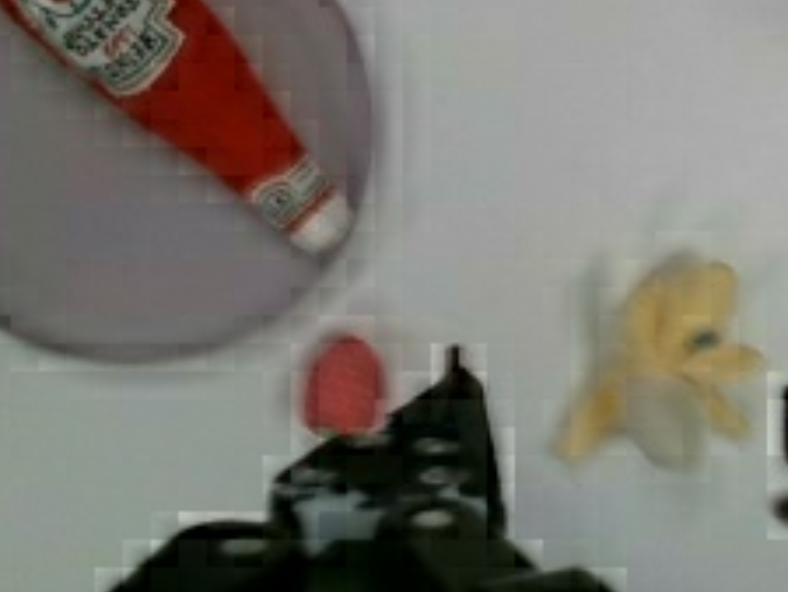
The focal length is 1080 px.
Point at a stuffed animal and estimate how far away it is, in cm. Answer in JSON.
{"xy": [667, 366], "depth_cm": 57.0}
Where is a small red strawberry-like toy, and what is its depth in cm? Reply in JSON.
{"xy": [344, 383], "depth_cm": 55.8}
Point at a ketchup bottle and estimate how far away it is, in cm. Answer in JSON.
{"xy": [166, 57], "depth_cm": 52.3}
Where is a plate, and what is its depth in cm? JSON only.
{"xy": [26, 232], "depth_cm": 56.3}
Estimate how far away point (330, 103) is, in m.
0.573
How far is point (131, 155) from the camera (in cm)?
56.0
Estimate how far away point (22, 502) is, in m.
0.565
